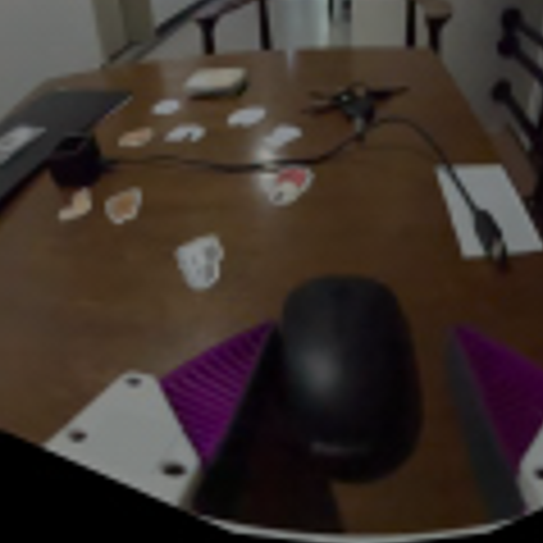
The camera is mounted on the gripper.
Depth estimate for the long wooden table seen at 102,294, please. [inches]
10.1 inches

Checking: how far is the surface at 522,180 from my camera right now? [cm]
120.3 centimeters

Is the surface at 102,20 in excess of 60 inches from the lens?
yes

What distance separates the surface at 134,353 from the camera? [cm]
22.4 centimeters

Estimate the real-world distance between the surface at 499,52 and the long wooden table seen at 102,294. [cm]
145.2 centimeters

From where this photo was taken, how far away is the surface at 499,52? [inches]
42.7 inches

